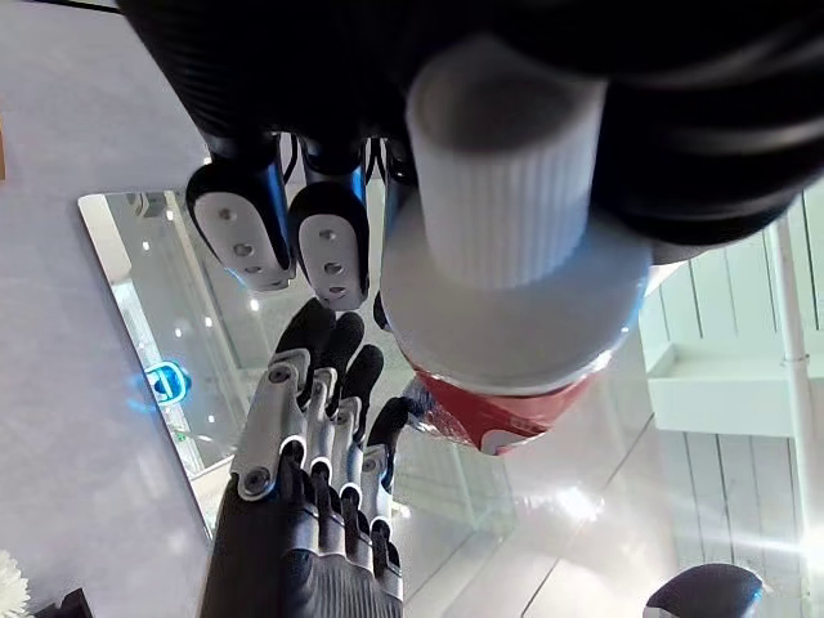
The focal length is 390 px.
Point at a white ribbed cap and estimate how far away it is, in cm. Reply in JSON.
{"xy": [505, 128], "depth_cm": 4.8}
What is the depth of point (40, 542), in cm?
33.8
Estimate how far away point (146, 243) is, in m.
0.42
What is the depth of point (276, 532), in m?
0.10
